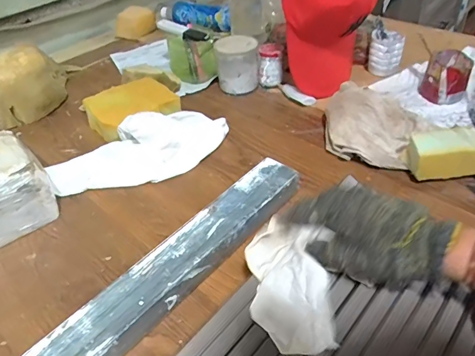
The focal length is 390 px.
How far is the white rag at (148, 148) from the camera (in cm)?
62.1
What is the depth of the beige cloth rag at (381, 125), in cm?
62.1
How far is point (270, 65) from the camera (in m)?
0.76
